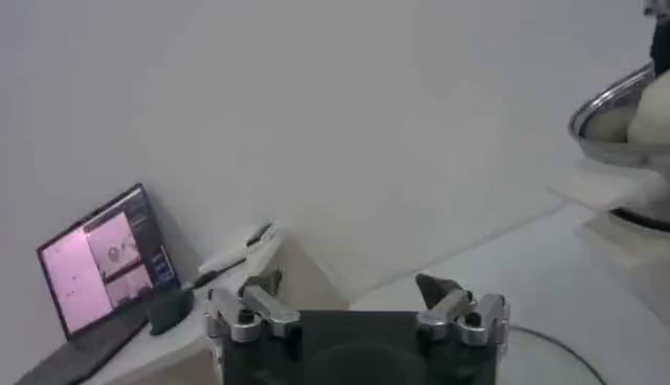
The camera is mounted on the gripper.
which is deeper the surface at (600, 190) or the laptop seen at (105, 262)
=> The laptop seen at (105, 262).
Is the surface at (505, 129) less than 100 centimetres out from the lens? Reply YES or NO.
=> YES.
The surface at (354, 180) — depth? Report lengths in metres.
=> Approx. 0.695 metres.
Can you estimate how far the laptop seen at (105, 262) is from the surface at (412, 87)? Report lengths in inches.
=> Approx. 31.7 inches.
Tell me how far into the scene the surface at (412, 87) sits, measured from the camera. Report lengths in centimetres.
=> Approx. 62.2 centimetres.
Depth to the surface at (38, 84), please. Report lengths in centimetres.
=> Approx. 78.5 centimetres.
